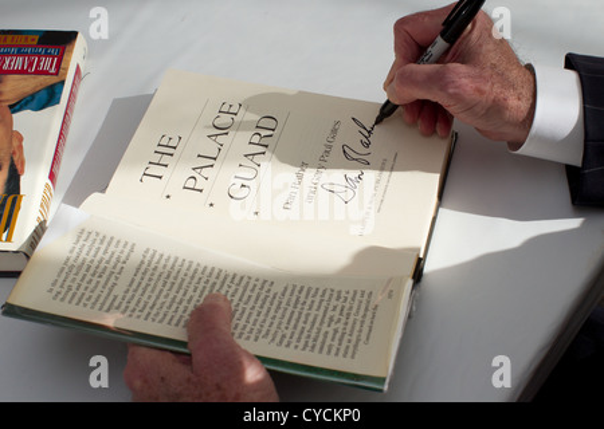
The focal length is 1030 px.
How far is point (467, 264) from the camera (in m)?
0.685
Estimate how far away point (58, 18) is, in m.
0.890
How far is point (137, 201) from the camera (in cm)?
69.2
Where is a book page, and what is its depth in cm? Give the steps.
Pixel: (191, 272)
Endpoints: (30, 264), (395, 329)
Apparent size = √((395 − 30)² + (329 − 264)²) = 371 px
Physical size ≈ 23.0 cm
Depth = focal length × physical size / apparent size = 1030 × 23.0 / 371 = 63.9 cm
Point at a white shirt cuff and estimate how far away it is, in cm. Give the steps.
Pixel: (556, 118)
Endpoints: (552, 160), (560, 69)
Apparent size = √((560 − 552)² + (160 − 69)²) = 91 px
Physical size ≈ 6.5 cm
Depth = focal length × physical size / apparent size = 1030 × 6.5 / 91 = 73.6 cm
